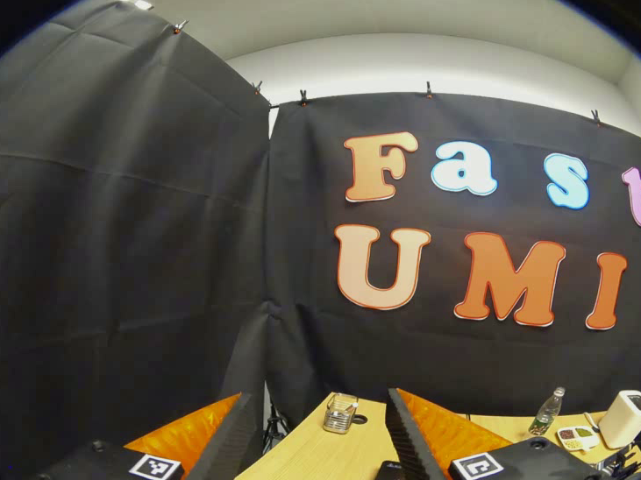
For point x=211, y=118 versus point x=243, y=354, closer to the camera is point x=211, y=118.
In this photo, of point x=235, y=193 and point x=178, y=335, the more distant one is point x=235, y=193.
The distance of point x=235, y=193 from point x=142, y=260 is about 413 millimeters.
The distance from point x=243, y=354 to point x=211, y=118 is 918 millimeters.
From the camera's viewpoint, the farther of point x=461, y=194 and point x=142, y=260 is point x=461, y=194.
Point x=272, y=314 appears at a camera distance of 994 millimeters.
